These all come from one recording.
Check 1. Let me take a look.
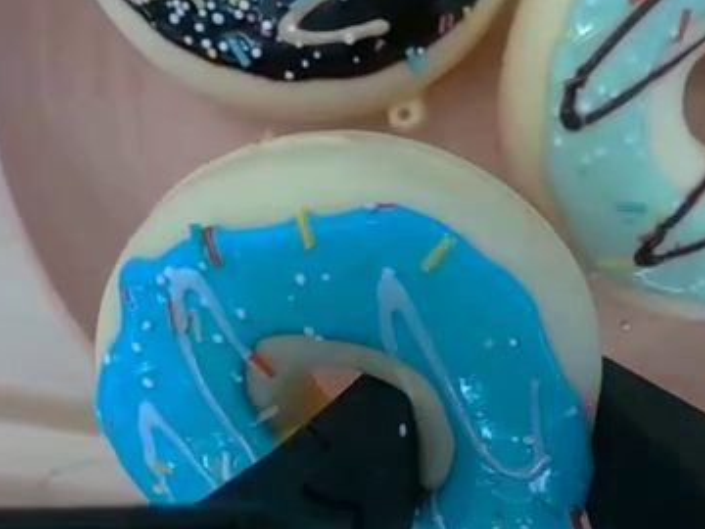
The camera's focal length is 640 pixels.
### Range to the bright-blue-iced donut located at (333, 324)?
84 mm

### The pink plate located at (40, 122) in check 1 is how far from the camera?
133 mm

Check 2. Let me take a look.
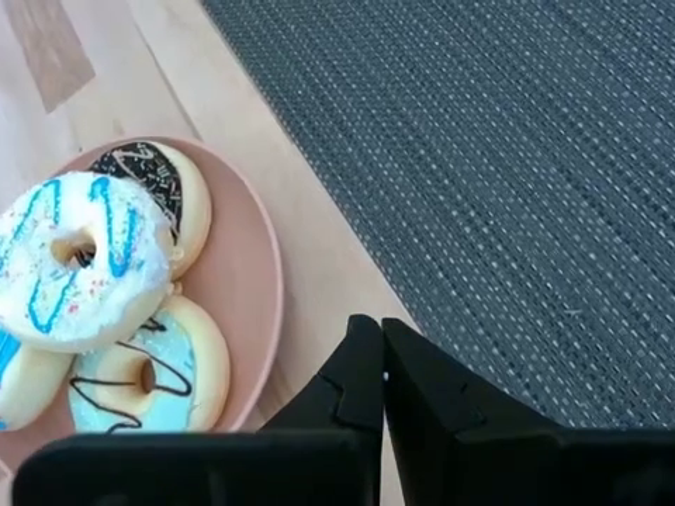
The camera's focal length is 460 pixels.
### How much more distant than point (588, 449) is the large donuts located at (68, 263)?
159 mm

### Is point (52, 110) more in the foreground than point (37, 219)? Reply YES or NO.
NO

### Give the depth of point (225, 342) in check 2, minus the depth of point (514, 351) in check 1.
148 mm

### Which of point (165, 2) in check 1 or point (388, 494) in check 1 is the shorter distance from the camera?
point (388, 494) in check 1

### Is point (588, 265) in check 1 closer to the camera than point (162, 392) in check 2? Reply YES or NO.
YES

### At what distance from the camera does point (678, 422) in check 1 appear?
72 mm

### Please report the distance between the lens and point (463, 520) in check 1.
88 mm

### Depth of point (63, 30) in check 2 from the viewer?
347 mm

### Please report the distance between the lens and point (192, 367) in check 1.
92 mm

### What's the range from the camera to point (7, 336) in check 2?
208 mm

